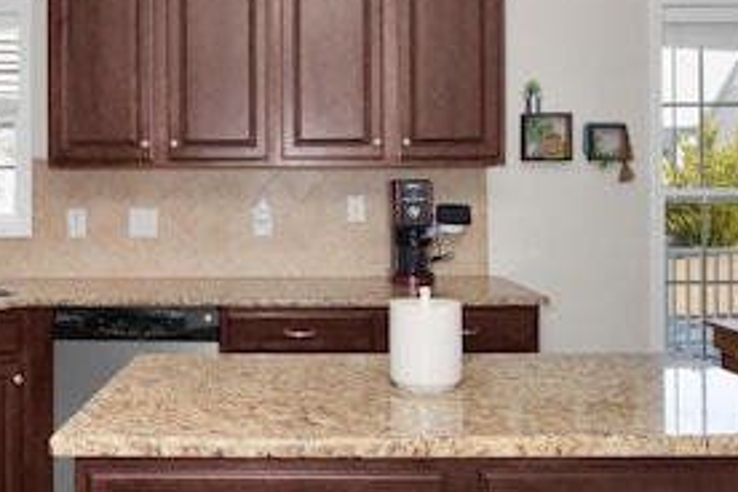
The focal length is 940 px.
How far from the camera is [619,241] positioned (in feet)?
13.6

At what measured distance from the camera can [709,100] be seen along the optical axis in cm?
423

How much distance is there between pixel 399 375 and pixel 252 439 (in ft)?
1.30

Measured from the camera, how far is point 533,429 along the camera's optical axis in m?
1.47

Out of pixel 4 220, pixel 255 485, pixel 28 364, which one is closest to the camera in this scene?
pixel 255 485

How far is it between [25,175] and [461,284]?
192 cm

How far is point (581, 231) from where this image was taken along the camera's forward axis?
163 inches

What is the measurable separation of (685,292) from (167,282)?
2272mm

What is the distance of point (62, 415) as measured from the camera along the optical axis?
132 inches

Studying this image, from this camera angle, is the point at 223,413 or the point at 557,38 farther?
the point at 557,38

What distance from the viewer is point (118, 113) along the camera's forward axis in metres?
3.60

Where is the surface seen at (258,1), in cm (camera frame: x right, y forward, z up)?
(-44, 360, 96)

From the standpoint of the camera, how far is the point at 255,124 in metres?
3.65

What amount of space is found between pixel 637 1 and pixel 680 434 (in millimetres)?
3039

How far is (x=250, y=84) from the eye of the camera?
3.63 metres

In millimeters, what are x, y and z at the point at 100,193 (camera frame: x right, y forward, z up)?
(-1170, 3968, 227)

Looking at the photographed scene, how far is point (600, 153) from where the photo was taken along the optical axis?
13.4 feet

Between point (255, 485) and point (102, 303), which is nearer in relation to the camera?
point (255, 485)

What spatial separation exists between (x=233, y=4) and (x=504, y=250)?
1.55 metres

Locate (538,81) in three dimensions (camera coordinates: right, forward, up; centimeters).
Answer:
(72, 408, 71)

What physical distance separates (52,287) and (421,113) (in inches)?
63.5

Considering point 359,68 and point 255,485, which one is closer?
point 255,485

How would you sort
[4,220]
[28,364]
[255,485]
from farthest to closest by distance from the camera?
[4,220] > [28,364] > [255,485]
